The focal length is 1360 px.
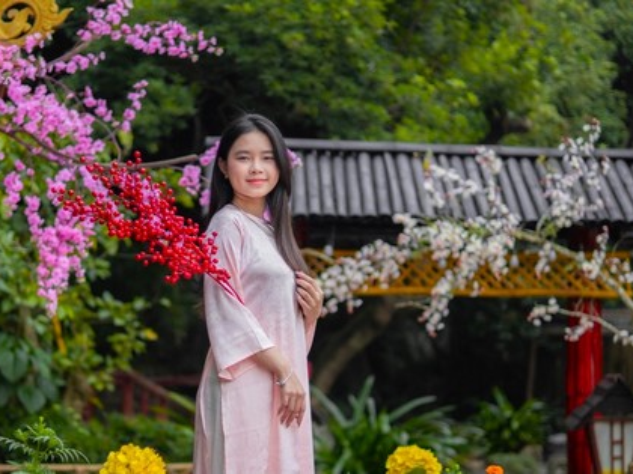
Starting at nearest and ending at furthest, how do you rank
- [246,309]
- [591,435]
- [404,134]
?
1. [246,309]
2. [591,435]
3. [404,134]

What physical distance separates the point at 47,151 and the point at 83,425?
5.14 metres

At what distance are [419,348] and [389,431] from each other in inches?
252

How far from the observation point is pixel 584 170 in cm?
790

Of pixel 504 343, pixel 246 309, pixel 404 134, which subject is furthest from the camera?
pixel 504 343

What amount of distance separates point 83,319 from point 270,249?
6.24m

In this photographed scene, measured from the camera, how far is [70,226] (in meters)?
5.69

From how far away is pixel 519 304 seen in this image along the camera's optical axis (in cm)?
1435

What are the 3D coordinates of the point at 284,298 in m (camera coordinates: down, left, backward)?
(0.18, 0.09, -3.84)

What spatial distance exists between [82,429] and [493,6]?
531 centimetres

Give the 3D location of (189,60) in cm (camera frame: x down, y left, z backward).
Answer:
(-148, 107, -1131)

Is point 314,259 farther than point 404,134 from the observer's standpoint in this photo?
No

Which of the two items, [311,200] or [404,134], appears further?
[404,134]

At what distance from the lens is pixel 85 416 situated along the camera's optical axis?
1175 centimetres

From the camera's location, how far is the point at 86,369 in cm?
979

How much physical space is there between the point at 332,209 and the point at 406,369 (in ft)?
27.7

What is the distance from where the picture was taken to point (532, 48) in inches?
465

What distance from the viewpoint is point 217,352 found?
371 centimetres

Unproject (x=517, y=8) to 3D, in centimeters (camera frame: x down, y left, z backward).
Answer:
(-203, -178, -1208)

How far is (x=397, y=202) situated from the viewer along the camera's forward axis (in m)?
7.79

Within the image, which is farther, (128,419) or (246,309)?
(128,419)

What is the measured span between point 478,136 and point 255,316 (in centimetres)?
820

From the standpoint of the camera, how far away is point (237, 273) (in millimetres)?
3801
